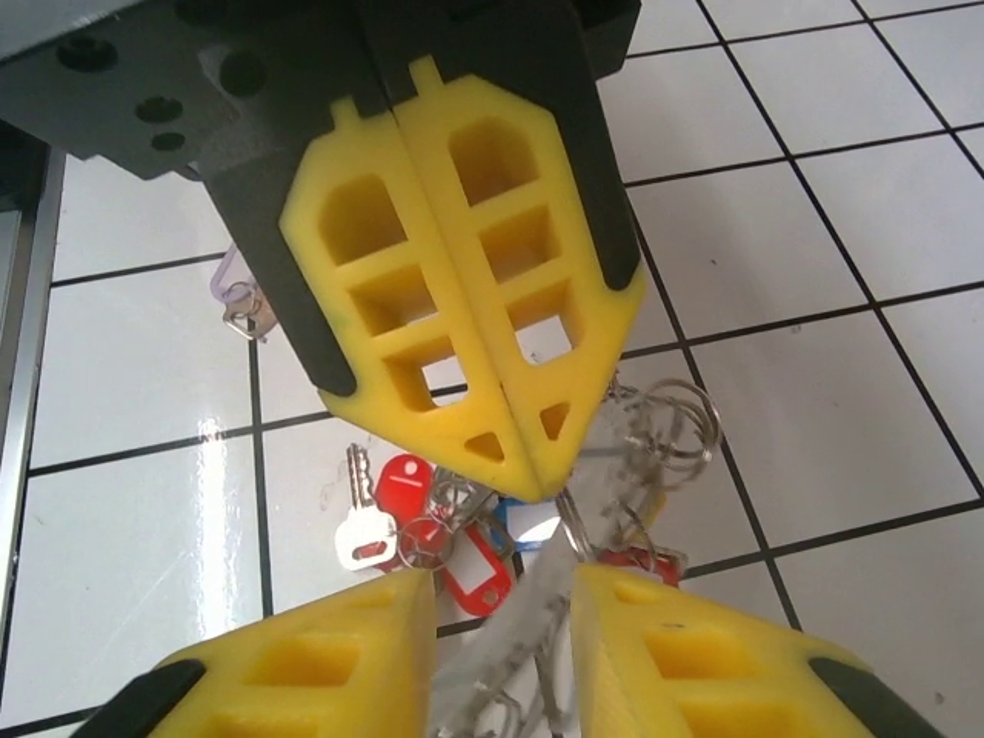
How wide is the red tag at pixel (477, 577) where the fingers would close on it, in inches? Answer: about 0.9 in
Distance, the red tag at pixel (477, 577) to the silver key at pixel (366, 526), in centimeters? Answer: about 5.1 cm
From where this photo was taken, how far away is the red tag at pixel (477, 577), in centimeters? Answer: about 23.6 cm
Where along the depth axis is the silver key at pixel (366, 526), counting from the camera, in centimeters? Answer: about 25.0 cm
